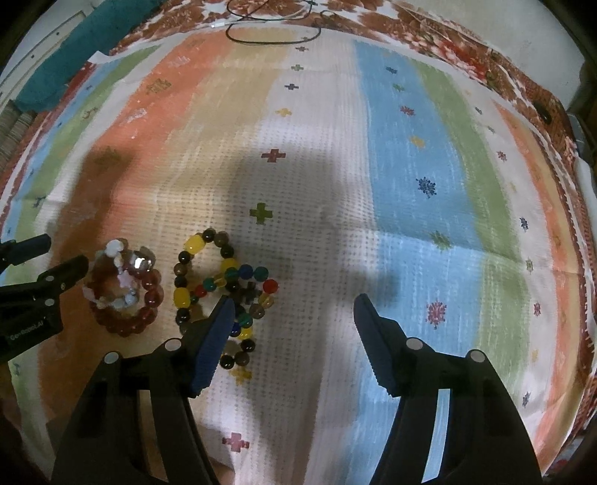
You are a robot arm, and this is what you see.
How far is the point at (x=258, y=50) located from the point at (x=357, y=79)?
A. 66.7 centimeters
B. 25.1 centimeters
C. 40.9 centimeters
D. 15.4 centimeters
D.
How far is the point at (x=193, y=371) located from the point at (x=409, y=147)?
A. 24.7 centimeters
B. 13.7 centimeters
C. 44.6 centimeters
A.
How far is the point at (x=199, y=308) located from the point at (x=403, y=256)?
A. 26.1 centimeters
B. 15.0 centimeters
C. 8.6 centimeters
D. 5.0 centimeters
B.
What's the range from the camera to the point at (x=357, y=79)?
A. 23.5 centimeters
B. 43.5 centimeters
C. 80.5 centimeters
A.
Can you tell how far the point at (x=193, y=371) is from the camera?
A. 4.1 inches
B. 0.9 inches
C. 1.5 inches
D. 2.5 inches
D.
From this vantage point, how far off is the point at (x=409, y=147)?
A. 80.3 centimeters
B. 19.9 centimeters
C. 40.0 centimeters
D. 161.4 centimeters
B.
